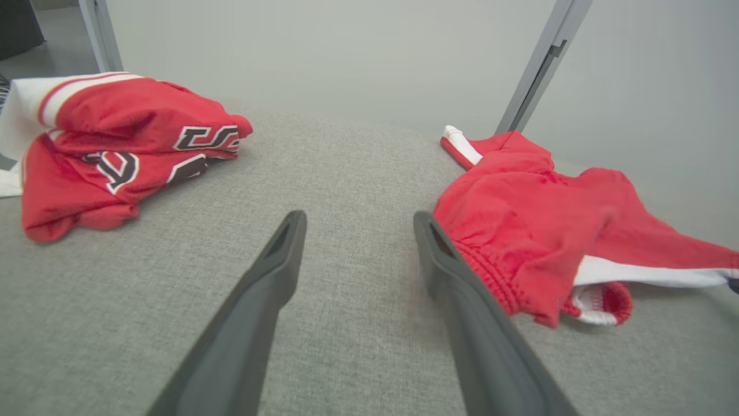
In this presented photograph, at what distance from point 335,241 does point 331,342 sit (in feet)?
0.229

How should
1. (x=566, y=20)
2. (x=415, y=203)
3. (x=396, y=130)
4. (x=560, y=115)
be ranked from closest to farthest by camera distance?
(x=415, y=203) → (x=396, y=130) → (x=566, y=20) → (x=560, y=115)

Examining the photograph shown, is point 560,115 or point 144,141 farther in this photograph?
point 560,115

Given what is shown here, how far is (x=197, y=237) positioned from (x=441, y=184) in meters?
0.216

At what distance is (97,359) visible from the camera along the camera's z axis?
0.129 meters

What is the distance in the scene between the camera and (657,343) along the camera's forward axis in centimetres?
17.9

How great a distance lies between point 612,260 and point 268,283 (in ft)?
0.771

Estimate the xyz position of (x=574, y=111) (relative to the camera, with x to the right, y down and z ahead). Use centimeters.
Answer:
(48.8, -20.9, 65.7)

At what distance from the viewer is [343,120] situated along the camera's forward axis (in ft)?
1.271

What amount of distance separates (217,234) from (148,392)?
0.312 ft

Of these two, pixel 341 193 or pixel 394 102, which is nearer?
pixel 341 193

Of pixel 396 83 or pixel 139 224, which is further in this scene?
pixel 396 83

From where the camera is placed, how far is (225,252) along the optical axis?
0.183 metres

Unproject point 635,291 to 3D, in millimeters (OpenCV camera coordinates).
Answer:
(206, 71, 210)

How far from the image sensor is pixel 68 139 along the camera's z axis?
0.189 meters

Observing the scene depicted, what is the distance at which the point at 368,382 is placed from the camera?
141 mm

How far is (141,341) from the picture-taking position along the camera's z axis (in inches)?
5.44

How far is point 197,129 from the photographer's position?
0.685ft

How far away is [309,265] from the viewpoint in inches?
7.28

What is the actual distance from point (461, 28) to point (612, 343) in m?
0.603

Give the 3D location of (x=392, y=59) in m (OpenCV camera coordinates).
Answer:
(0.052, -0.311, 0.624)

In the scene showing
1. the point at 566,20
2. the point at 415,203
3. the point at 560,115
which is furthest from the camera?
the point at 560,115

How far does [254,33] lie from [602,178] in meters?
0.696
